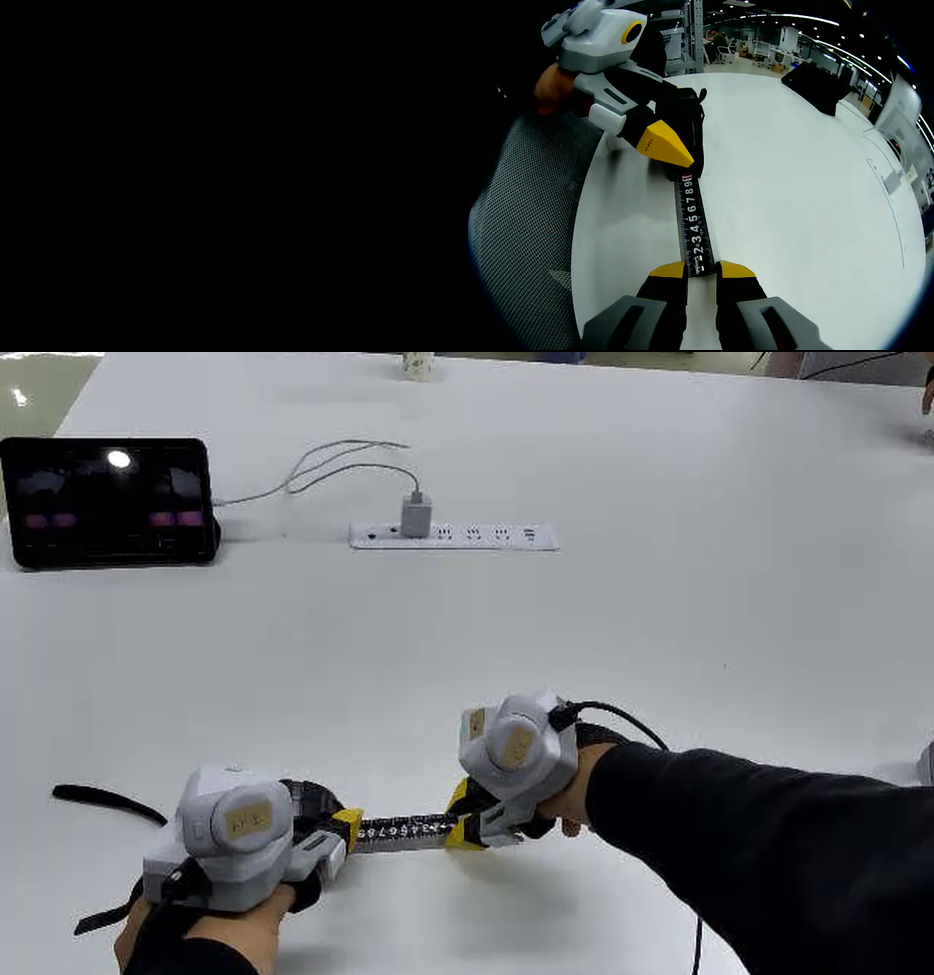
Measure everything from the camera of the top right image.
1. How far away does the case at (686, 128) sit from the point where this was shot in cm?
14.6
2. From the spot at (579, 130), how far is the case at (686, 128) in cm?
22.6
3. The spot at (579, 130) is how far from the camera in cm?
20.5
